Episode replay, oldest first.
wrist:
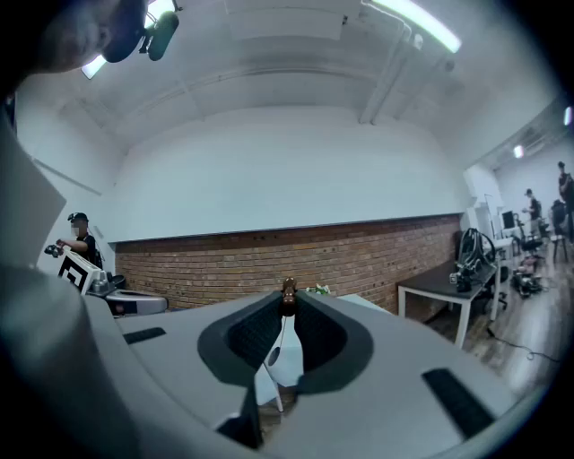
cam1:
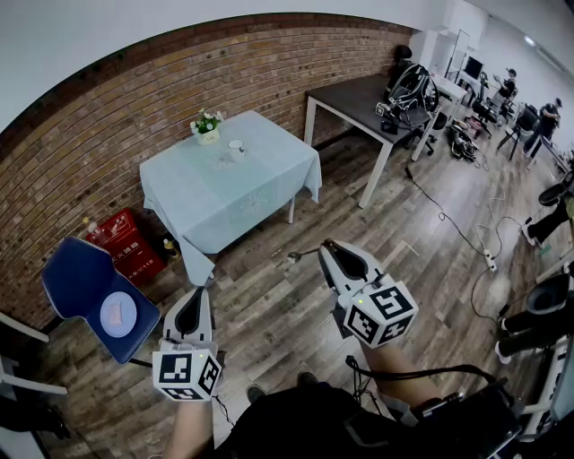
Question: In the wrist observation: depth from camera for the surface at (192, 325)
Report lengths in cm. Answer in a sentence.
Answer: The surface at (192, 325) lies at roughly 4.4 cm from the camera.

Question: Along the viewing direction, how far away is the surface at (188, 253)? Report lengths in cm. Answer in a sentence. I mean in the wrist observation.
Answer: From the lens, the surface at (188, 253) is about 119.8 cm away.

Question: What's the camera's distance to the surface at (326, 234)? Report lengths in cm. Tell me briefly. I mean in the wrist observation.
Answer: The surface at (326, 234) sits 124.5 cm from the camera.

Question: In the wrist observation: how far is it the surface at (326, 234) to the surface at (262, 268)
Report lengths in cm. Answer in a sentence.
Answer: The segment joining the surface at (326, 234) and the surface at (262, 268) has a length of 66.4 cm.

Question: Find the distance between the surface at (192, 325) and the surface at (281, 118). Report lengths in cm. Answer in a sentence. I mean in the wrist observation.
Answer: The real-world distance between the surface at (192, 325) and the surface at (281, 118) is approximately 189.5 cm.

